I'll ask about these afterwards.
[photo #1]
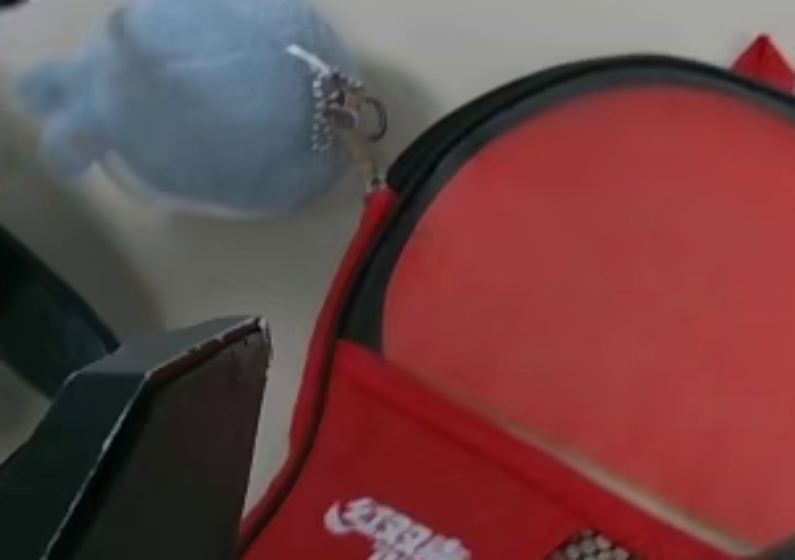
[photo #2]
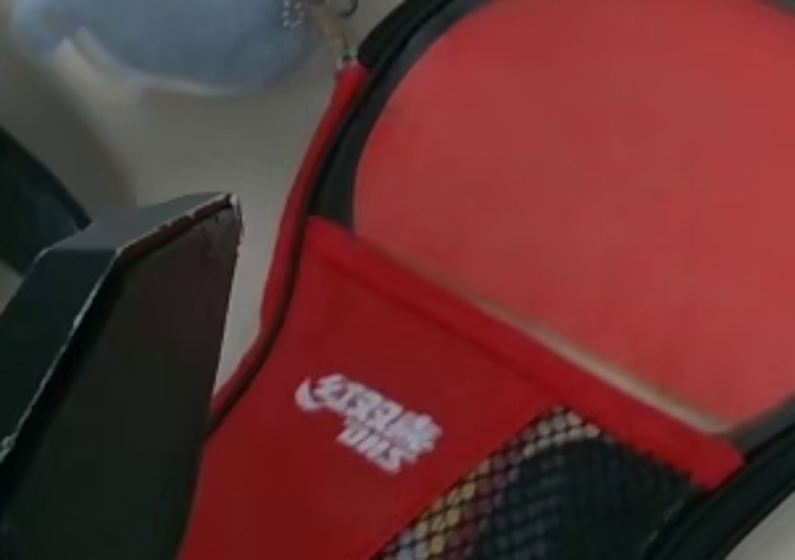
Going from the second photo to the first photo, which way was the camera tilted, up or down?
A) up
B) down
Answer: A
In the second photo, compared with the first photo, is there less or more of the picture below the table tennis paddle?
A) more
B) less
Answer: A
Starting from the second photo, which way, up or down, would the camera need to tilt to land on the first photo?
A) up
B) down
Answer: A
